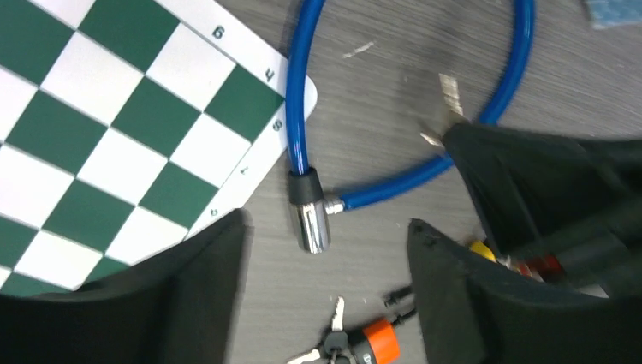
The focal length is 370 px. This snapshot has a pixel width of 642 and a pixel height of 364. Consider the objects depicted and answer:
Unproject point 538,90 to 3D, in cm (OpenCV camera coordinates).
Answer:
(18.4, -7.7, 30.2)

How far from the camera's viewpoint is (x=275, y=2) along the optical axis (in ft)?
0.720

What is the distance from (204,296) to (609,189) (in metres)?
0.159

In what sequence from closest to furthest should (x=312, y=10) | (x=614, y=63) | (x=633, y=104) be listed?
(x=312, y=10) → (x=614, y=63) → (x=633, y=104)

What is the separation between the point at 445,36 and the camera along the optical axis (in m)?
0.259

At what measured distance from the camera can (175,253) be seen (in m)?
0.097

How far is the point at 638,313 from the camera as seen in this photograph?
0.038 meters

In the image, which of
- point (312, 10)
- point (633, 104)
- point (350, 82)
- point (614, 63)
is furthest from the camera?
point (633, 104)

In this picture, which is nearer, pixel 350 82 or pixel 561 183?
pixel 561 183

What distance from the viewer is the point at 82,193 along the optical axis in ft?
0.744

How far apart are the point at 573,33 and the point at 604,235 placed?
0.729 ft

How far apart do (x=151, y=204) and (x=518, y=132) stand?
0.224 metres

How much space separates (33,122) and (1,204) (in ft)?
0.175

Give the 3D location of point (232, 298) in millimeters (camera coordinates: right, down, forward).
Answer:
(-29, 38, 121)

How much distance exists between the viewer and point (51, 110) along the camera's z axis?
0.676 feet

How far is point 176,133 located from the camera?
230 millimetres

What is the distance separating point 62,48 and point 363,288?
272mm

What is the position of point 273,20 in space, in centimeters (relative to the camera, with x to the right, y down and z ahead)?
(-2.9, -9.8, 22.3)

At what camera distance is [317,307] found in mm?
319

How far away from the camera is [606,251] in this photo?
14.6cm

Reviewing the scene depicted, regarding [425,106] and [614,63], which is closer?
[425,106]

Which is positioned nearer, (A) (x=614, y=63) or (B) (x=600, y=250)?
(B) (x=600, y=250)

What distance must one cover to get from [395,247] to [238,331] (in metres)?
0.148
